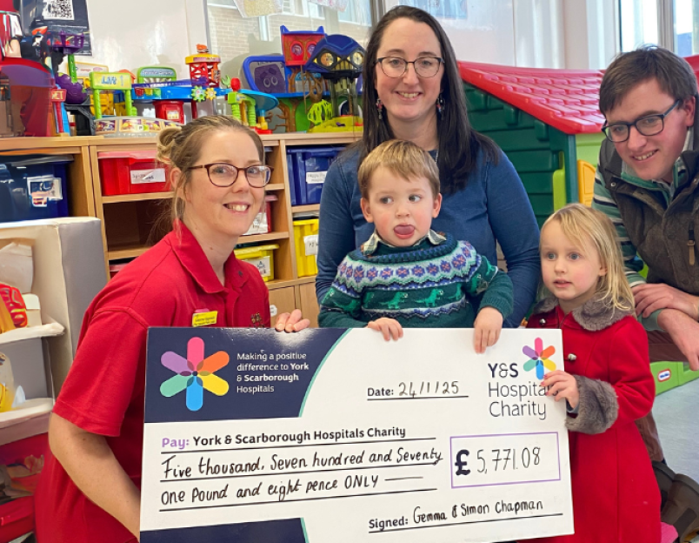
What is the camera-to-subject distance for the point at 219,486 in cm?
133

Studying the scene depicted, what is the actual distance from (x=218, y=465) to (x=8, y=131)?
207 cm

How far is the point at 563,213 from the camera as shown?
1.68 metres

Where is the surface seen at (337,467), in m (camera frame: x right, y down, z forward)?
(-0.02, 0.41, 1.40)

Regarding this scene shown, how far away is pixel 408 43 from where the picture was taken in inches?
72.1

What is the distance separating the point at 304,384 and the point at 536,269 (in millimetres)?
809

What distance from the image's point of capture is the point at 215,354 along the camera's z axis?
1.36m

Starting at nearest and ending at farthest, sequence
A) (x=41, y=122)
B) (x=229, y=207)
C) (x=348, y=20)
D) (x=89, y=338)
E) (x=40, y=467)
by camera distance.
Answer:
(x=89, y=338)
(x=229, y=207)
(x=40, y=467)
(x=41, y=122)
(x=348, y=20)

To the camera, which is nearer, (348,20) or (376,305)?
(376,305)

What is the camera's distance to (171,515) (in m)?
1.29

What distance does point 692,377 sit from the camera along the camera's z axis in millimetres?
3816

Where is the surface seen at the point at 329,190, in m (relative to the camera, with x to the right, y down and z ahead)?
(-0.06, -0.24, 2.00)

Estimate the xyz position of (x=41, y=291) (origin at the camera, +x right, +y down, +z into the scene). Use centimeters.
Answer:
(-111, 7, 243)

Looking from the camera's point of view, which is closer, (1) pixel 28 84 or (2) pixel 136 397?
(2) pixel 136 397

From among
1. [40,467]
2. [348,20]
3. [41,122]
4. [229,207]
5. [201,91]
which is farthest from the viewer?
[348,20]

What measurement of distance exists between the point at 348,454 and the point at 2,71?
221 centimetres

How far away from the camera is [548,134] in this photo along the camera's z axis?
2.91 m

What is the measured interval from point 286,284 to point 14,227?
1.62 meters

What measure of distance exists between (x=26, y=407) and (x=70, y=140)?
1184 mm

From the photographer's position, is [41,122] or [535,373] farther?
[41,122]

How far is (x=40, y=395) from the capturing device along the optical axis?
2.49 metres

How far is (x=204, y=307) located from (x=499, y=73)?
2468mm

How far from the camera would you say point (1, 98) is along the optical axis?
8.91 feet
